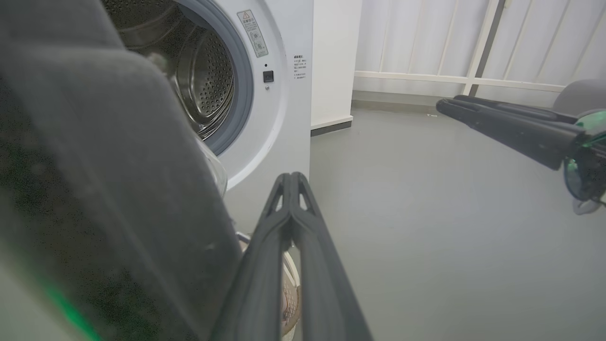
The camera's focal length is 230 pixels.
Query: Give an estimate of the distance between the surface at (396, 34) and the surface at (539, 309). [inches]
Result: 61.0
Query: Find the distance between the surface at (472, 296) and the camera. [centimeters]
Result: 55.9
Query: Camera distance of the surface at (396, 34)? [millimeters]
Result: 1489
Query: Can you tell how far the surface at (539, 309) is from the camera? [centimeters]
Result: 52.0
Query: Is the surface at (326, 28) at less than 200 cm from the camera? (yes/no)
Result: Yes.
